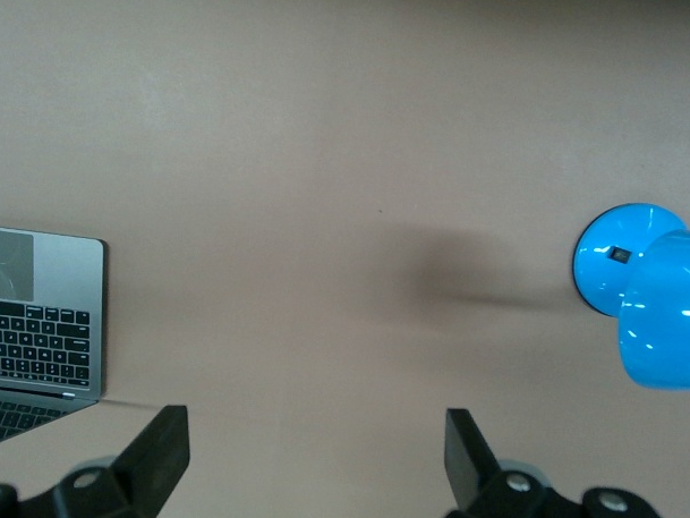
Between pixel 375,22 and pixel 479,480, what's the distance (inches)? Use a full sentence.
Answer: From pixel 375,22 to pixel 479,480 it is 19.2 in.
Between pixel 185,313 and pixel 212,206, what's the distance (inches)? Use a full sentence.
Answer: From pixel 185,313 to pixel 212,206 it is 5.4 in.
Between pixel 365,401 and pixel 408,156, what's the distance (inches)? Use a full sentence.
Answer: From pixel 365,401 to pixel 408,156 it is 12.2 in.
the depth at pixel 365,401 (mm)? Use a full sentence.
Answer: Measured from the camera, pixel 365,401 is 561 mm away.
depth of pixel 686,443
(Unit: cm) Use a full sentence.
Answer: Seen from the camera, pixel 686,443 lies at a depth of 56.1 cm.
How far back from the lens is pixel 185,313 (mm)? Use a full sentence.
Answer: Pixel 185,313 is at a depth of 546 mm.
